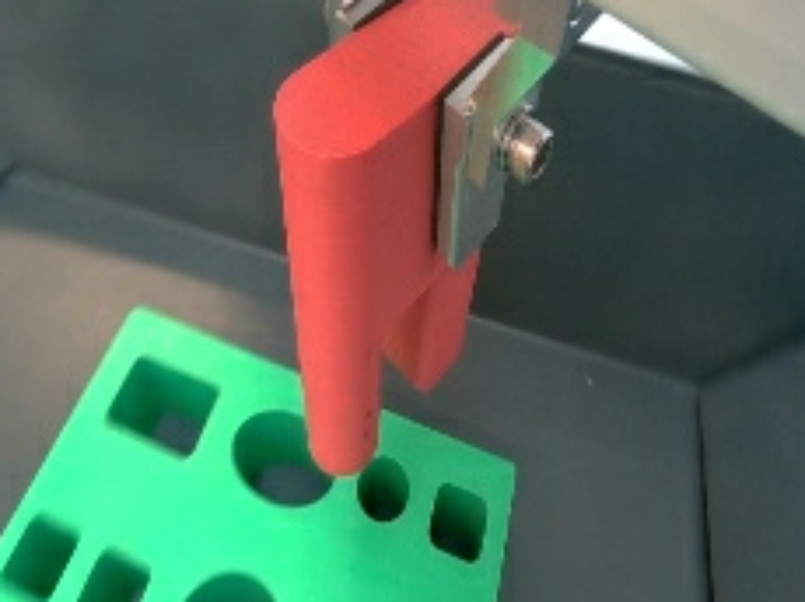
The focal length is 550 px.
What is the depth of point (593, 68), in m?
0.295
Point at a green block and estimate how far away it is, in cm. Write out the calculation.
Position in the image: (162, 516)
Endpoints: (8, 531), (505, 531)
Span in the image = 505 - 8 = 497 px
True span ≈ 24.1 cm
Depth = focal length · true span / span in the image = 550 · 24.1 / 497 = 26.7 cm
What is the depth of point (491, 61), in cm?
11.0
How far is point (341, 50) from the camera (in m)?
0.114
